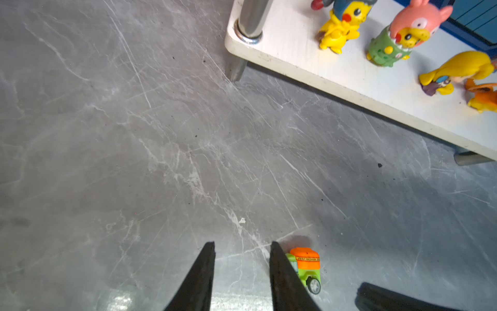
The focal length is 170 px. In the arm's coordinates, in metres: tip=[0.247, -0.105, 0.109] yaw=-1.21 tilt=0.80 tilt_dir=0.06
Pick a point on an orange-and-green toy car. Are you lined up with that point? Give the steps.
Orange-and-green toy car: at (302, 257)
Going straight down, the gripper lands at: (212, 231)
Error right in the image ≈ 0.094 m
Error up in the image ≈ -0.026 m
Image right, in the arm's axes = (cos(yaw), sin(yaw)) = (cos(-1.21), sin(-1.21)) = (0.353, -0.936)
Image up, in the arm's axes = (-sin(yaw), cos(yaw)) = (0.936, 0.353)
Move = error right × image right + error up × image up = 0.094 × (0.353, -0.936) + (-0.026) × (0.936, 0.353) = (0.009, -0.097) m
New position = tip + move = (0.247, -0.105) + (0.009, -0.097) = (0.256, -0.202) m
Distance to move = √(0.009² + (-0.097)²) = 0.097 m
Lined up (within 0.02 m)? 0.097 ≥ 0.02, so no
